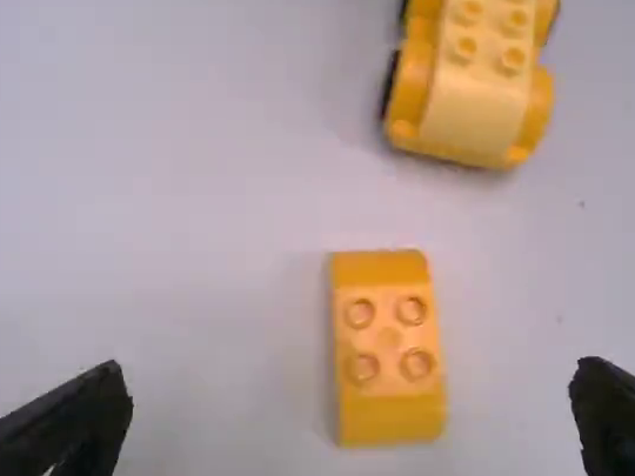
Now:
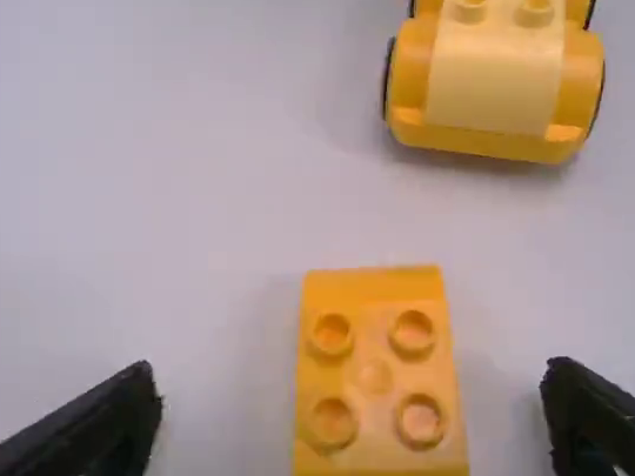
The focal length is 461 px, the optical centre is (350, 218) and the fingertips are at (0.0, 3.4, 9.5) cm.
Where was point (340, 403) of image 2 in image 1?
[365, 354]
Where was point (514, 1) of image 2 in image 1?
[497, 48]
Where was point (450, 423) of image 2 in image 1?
[436, 365]
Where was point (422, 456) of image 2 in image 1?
[419, 387]
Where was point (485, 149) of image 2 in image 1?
[458, 158]
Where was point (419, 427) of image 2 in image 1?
[417, 369]
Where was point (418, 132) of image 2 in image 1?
[411, 142]
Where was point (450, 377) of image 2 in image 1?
[435, 336]
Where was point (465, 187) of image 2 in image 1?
[439, 180]
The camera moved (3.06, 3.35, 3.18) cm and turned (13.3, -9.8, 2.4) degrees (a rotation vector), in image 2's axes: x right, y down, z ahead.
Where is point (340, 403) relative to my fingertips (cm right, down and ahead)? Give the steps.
In image 1: (365, 354)
Lens distortion: small
With the camera's turn undone = (365, 354) rotated by (-13.3, 9.8, -2.4) degrees = (460, 484)
Shift in x = 460 - 340 = 120 px
Pixels from centre = 460 - 350 = 110 px
Depth = (focal length × move right - pixels from centre × move ahead) / shift = (461 × 3.06 - 110 × 3.18) / 120 = (1410.66 - 349.8) / 120 = 1060.86 / 120 = 8.8 cm
Right of the camera = (x - centre x) × depth / focal length = (340 - 350) × 8.8 / 461 = -0.2 cm
Down from the camera = (y - centre y) × depth / focal length = (403 - 218) × 8.8 / 461 = 3.5 cm
Offset = (right, down, depth) - fingertips = (-0.2, 3.5, 8.8) - (0.0, 3.4, 9.5) = (-0.2, 0.1, -0.7) cm
Between the fingers? yes
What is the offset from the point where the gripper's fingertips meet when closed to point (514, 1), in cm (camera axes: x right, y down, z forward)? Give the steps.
In image 1: (497, 48)
Lens distortion: small
With the camera's turn undone = (497, 48) rotated by (-13.3, 9.8, -2.4) degrees = (573, 147)
Shift in y = 147 - 1 = 146 px
Pixels from centre = 147 - 218 = -71 px
Depth = (focal length × move down - pixels from centre × move ahead) / shift = (461 × 3.35 - (-71) × 3.18) / 146 = (1544.35 - (-225.78)) / 146 = 1770.13 / 146 = 12.1 cm
Right of the camera = (x - centre x) × depth / focal length = (514 - 350) × 12.1 / 461 = 4.3 cm
Down from the camera = (y - centre y) × depth / focal length = (1 - 218) × 12.1 / 461 = -5.7 cm
Offset = (right, down, depth) - fingertips = (4.3, -5.7, 12.1) - (0.0, 3.4, 9.5) = (4.3, -9.1, 2.6) cm
Between the fingers? no
